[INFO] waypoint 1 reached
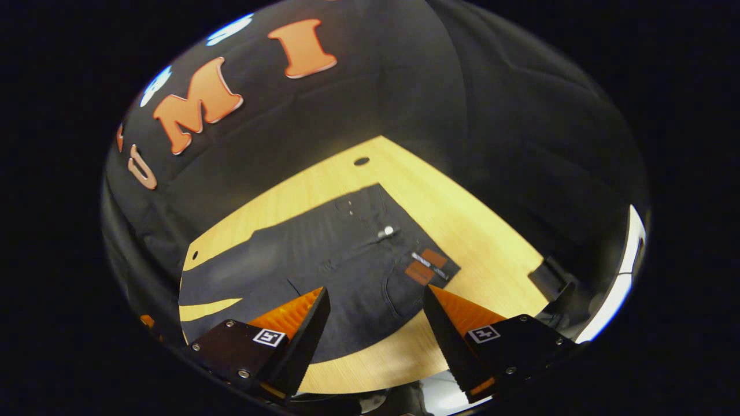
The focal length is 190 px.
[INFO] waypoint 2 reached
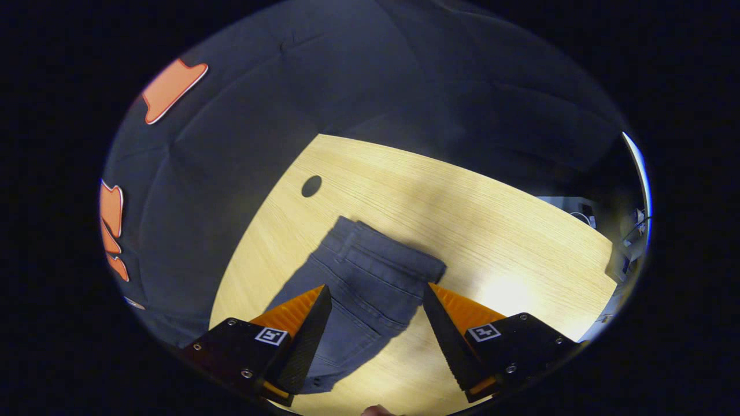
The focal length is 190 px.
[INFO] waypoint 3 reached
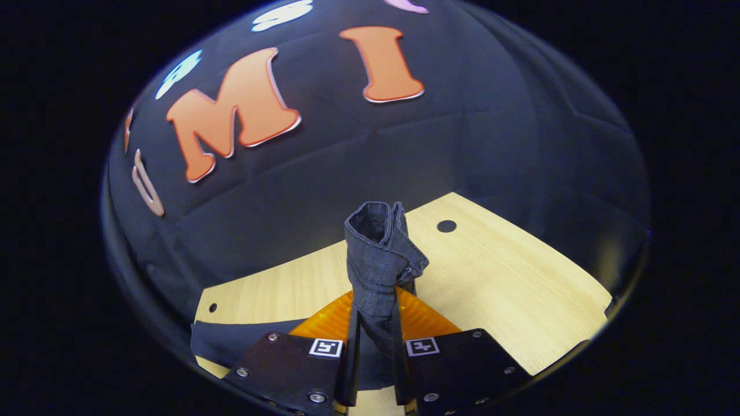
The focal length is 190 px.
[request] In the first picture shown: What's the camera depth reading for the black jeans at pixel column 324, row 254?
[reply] 0.345 meters
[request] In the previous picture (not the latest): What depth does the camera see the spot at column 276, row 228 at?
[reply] 0.389 meters
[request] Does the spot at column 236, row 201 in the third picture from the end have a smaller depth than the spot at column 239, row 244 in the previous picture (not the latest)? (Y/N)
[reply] N
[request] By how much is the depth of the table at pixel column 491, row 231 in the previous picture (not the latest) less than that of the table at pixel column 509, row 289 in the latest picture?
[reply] 0.057 meters
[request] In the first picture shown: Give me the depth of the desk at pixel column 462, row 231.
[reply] 0.319 meters
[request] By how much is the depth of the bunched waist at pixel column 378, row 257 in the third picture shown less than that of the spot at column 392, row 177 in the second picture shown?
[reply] 0.198 meters
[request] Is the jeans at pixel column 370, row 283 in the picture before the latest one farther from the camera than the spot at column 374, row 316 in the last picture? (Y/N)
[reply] Y
